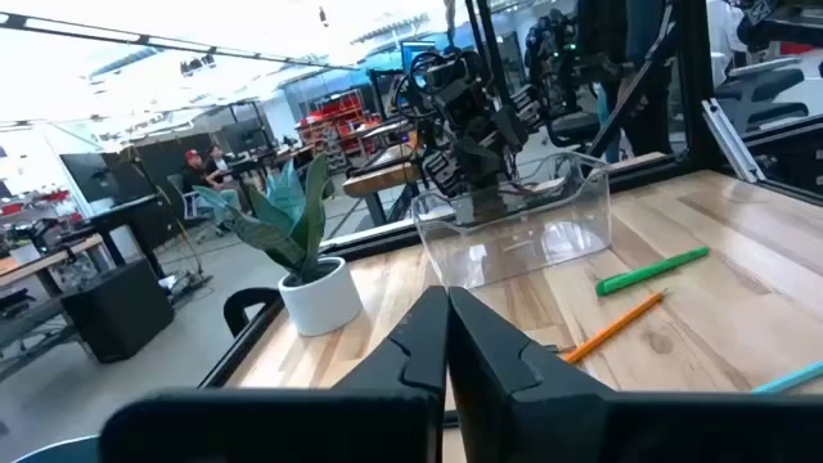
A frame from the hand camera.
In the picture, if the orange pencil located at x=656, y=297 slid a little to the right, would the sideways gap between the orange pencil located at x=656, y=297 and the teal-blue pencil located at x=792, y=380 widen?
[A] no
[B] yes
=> A
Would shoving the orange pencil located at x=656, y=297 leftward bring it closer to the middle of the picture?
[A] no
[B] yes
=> B
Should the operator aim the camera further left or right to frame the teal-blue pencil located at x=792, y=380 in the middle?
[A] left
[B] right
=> B
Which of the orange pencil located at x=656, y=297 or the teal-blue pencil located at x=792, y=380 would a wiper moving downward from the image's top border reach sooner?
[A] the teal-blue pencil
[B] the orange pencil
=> B
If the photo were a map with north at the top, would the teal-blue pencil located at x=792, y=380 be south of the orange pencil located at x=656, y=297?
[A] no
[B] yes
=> B
